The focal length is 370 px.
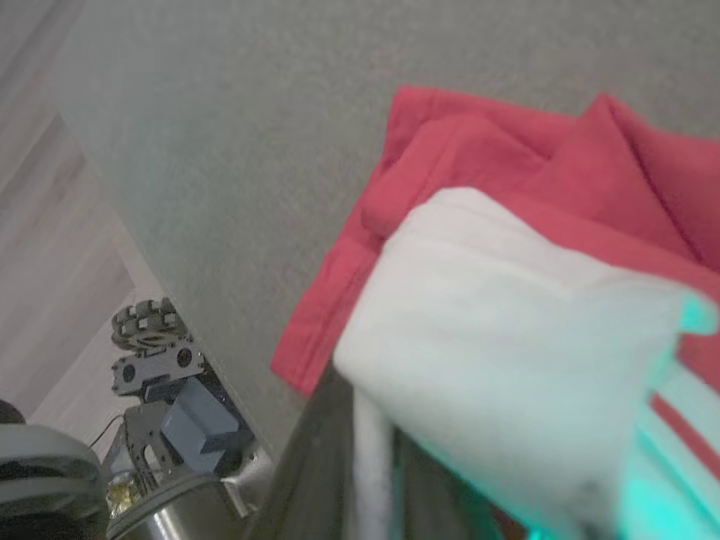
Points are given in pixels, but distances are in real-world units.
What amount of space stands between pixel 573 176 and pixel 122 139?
0.33 metres

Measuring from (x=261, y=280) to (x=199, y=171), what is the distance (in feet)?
0.32

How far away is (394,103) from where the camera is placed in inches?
6.20

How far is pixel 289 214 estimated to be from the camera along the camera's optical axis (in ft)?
0.67

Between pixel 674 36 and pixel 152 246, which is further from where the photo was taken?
pixel 152 246

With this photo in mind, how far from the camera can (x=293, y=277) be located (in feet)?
0.64

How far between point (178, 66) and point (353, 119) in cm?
17.5

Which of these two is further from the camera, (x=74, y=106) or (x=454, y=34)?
(x=74, y=106)

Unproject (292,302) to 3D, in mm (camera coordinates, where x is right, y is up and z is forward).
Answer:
(-35, -17, 192)

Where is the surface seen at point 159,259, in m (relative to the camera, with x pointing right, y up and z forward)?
(-0.136, 0.007, 0.254)

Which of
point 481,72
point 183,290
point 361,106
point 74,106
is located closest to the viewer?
point 481,72

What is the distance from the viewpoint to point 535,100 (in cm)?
15.2

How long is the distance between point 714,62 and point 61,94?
0.52m

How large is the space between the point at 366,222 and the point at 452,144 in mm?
42

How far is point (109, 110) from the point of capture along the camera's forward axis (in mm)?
326

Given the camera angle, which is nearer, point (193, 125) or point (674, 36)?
point (674, 36)

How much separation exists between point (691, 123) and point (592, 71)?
41 mm

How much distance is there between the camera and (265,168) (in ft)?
0.71

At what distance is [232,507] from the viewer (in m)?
0.34

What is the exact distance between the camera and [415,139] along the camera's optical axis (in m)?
0.14

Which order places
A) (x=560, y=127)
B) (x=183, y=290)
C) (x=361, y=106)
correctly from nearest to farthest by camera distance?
(x=560, y=127)
(x=361, y=106)
(x=183, y=290)

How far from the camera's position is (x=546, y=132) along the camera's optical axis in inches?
5.06

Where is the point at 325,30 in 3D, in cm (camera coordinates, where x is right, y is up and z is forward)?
(-1.9, 13.5, 21.8)
